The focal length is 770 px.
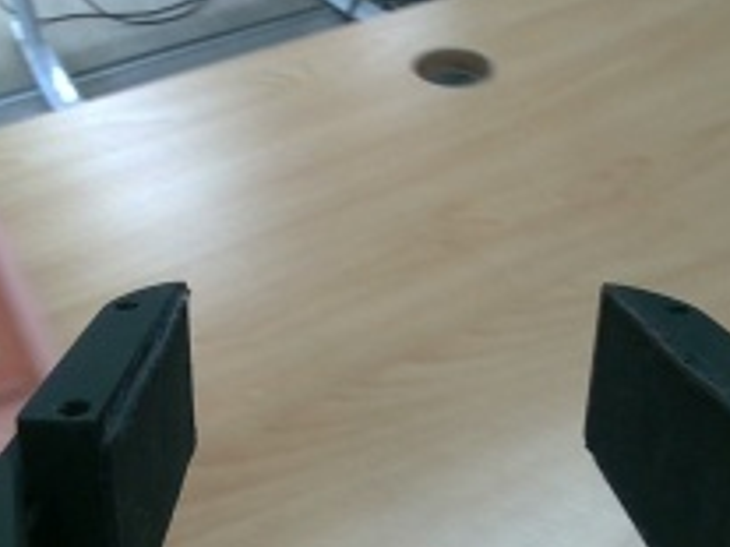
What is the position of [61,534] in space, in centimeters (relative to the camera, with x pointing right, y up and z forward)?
(-2.9, -2.5, 7.1)

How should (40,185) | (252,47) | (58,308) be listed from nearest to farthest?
(58,308), (40,185), (252,47)

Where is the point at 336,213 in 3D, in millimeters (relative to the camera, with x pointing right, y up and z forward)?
(-14, 29, 375)

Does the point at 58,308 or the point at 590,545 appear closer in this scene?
the point at 590,545

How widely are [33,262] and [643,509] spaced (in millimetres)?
319

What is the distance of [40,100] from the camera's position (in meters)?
1.668

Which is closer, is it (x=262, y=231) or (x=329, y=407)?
(x=329, y=407)

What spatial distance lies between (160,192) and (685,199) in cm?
26.2

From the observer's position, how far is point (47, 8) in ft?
6.558

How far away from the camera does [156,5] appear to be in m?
2.016

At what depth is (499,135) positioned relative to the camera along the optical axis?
16.75 inches

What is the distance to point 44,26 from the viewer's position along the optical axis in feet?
6.342

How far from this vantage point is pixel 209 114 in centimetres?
44.2

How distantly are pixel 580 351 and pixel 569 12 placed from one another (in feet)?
1.029

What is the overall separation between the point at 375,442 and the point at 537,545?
0.215 feet

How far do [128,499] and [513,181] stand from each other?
0.342m

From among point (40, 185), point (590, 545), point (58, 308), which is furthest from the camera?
point (40, 185)

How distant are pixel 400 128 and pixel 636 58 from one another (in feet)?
0.553

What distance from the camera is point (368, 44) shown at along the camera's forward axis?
1.653ft

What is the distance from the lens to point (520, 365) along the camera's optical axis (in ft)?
1.005

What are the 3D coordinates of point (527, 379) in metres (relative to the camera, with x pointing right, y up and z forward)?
(0.063, -0.041, 0.300)

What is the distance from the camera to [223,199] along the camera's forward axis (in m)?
0.383

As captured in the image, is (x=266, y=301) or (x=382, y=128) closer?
(x=266, y=301)
